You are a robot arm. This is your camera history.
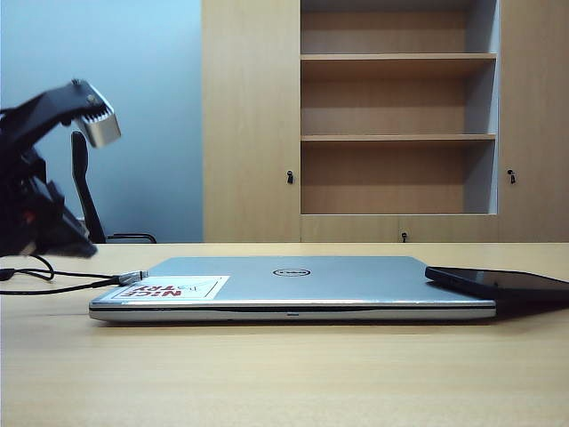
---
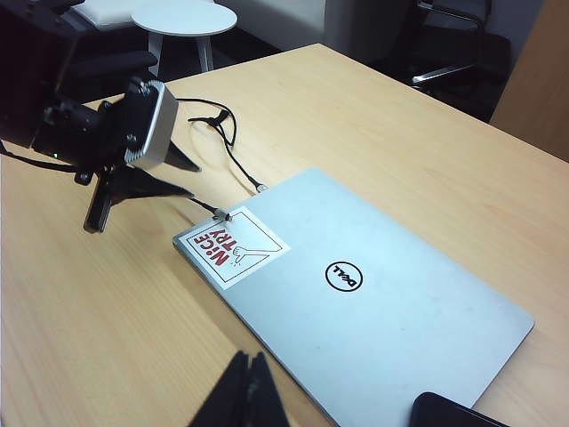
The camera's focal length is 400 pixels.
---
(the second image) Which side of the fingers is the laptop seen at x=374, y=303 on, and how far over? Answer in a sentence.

Centering the tool tip on the laptop seen at x=374, y=303 calls for a sideways translation of 0.089 m to the right.

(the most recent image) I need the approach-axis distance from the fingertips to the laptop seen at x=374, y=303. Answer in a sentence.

Depth-wise, along the approach, the laptop seen at x=374, y=303 lies in front of the fingers by 0.241 m.

